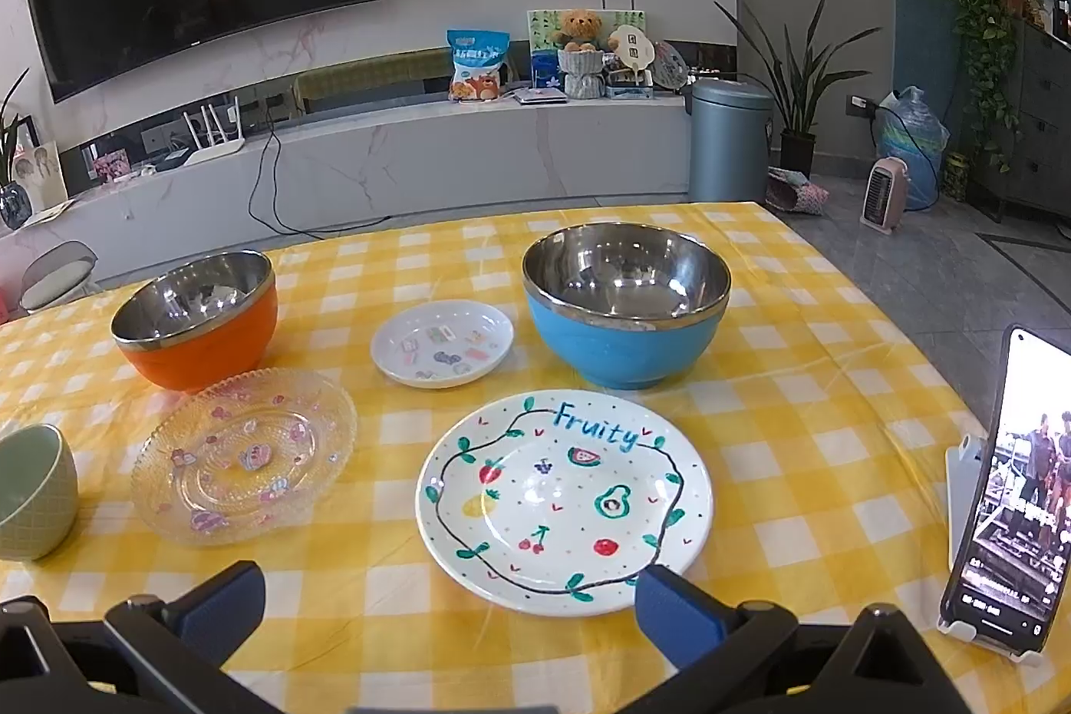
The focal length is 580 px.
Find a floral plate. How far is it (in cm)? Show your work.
Position in the image: (548, 497)
Edges: (416, 503), (713, 503)
Span in pixels = 713 - 416 = 297 px
True span ≈ 14.6 cm
Distance from the camera = focal length × true span / span in pixels = 580 × 14.6 / 297 = 28.5 cm
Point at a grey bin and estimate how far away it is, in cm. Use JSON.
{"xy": [731, 113], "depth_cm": 126.0}
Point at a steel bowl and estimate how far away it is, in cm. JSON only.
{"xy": [624, 300], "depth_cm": 35.3}
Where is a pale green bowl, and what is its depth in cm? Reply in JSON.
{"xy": [37, 515], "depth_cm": 26.5}
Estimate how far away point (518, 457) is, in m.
0.31
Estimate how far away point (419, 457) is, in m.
0.32
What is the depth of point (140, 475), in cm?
34.1
